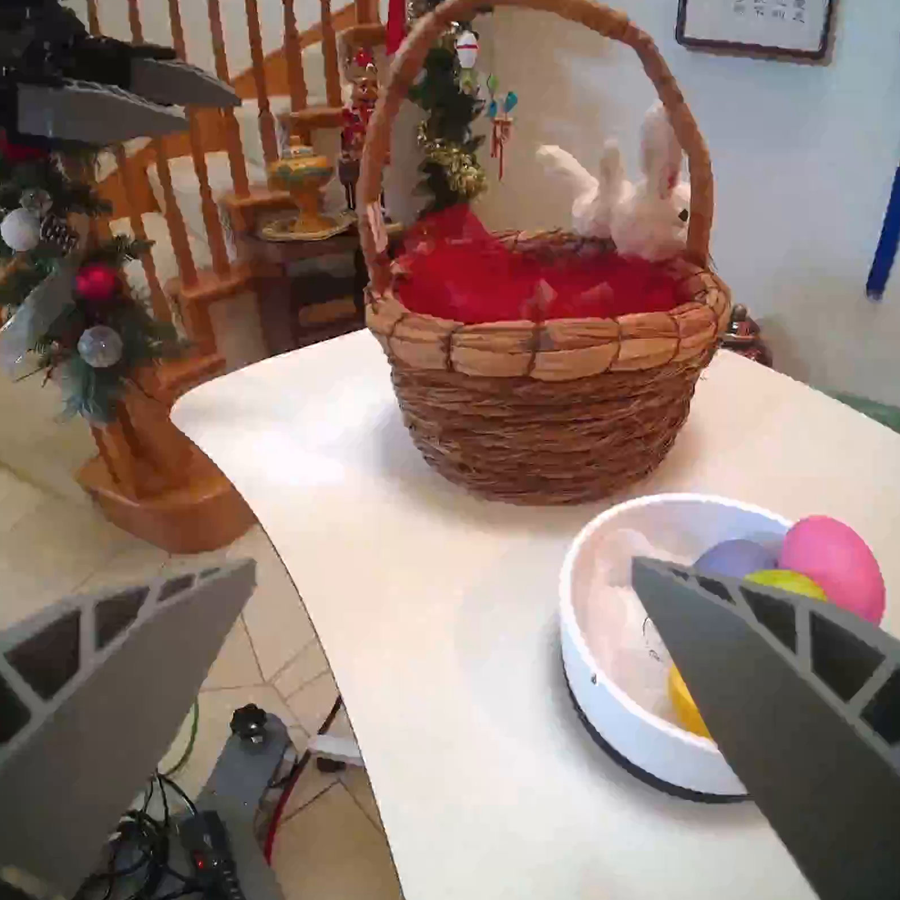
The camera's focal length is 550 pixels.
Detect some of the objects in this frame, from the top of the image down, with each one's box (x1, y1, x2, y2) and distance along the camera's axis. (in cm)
- red nutcracker figurine: [338, 50, 379, 210]; 111.9 cm
- white bunny plush: [610, 100, 691, 261]; 37.0 cm
- white bunny plush: [535, 139, 636, 240]; 40.4 cm
- white bowl: [560, 494, 791, 800]; 23.2 cm
- plastic easter egg: [779, 516, 886, 624]; 20.8 cm
- plastic easter egg: [694, 539, 778, 579]; 23.5 cm
- plastic easter egg: [743, 569, 832, 602]; 19.0 cm
- plastic easter egg: [667, 664, 711, 739]; 19.0 cm

